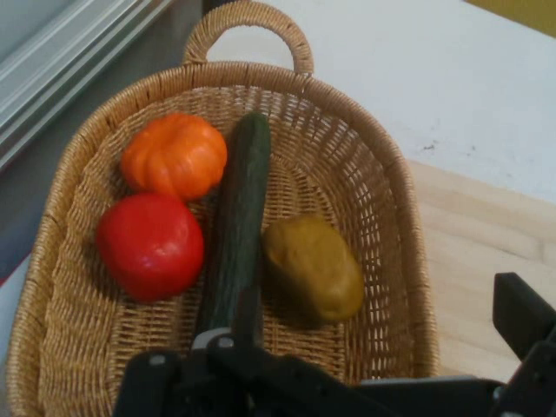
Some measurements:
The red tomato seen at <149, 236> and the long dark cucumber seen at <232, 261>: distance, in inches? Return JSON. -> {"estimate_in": 2.4}
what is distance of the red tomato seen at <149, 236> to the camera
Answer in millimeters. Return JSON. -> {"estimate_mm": 361}
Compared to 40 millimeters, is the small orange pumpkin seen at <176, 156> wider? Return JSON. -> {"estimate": true}
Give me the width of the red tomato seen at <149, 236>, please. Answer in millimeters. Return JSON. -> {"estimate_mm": 69}
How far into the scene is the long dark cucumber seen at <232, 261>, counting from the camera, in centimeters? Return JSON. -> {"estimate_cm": 37.6}
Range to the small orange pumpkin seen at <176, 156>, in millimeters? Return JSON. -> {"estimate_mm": 395}
